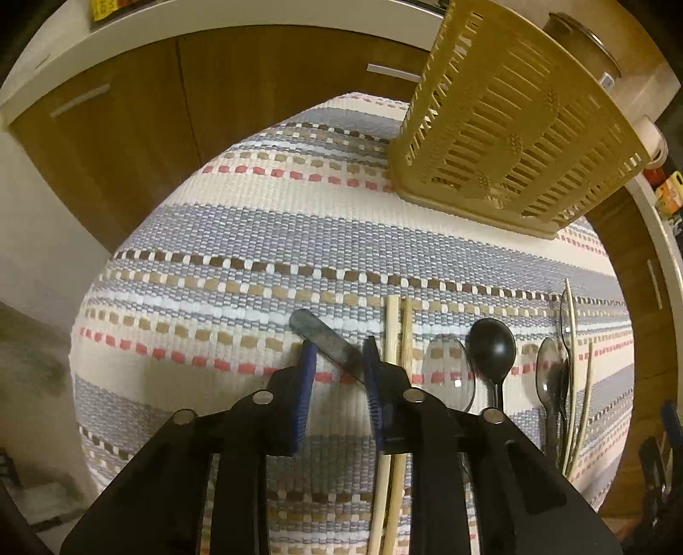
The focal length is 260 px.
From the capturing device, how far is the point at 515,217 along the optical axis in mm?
174

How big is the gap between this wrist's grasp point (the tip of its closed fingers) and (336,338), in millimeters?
7

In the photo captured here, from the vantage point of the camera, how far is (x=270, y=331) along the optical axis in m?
0.131

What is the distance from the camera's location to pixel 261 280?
0.139 metres

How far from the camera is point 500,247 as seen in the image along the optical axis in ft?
0.587

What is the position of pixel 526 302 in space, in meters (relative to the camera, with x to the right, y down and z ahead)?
(0.143, 0.015, 0.166)

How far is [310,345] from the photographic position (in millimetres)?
121

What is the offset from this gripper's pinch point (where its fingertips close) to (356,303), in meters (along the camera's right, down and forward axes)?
(0.009, -0.023, 0.013)

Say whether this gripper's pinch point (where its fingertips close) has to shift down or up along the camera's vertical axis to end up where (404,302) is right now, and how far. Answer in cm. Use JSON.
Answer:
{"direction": "up", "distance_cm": 2.3}

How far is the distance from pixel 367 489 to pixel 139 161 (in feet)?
1.683

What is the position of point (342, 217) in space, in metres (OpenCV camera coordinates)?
(0.001, -0.041, 0.161)

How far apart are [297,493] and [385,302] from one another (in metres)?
0.118

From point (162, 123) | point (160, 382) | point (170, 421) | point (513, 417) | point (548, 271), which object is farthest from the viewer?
point (162, 123)

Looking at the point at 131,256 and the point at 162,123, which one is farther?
the point at 162,123

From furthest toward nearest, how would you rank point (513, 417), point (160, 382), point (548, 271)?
point (548, 271) → point (513, 417) → point (160, 382)

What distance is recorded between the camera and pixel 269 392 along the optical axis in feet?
0.270

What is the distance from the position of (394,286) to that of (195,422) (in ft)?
0.403

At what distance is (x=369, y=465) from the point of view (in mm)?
114

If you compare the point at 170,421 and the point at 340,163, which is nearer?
the point at 170,421

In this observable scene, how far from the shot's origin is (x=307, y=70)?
232 millimetres

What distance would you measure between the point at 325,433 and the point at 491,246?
0.565 ft

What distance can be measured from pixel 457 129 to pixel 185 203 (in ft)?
0.566

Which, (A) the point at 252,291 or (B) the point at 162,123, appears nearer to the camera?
(A) the point at 252,291

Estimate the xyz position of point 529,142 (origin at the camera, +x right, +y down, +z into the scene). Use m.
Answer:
(0.109, -0.081, 0.106)

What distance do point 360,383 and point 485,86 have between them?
0.164 m

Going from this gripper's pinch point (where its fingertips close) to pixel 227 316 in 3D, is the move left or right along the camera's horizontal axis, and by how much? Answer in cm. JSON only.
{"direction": "left", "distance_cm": 6.0}

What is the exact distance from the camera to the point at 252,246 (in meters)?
0.145
